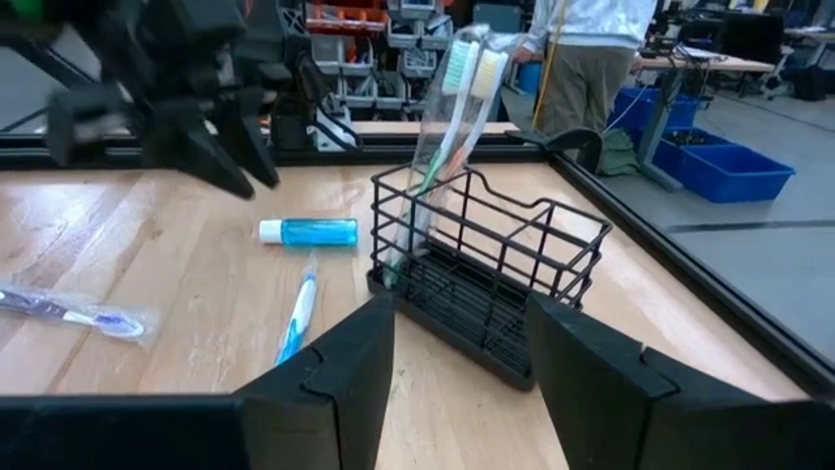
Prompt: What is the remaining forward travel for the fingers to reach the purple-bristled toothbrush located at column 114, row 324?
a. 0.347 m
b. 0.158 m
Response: b

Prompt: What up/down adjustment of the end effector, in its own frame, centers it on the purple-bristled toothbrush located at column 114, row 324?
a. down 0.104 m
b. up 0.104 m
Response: a

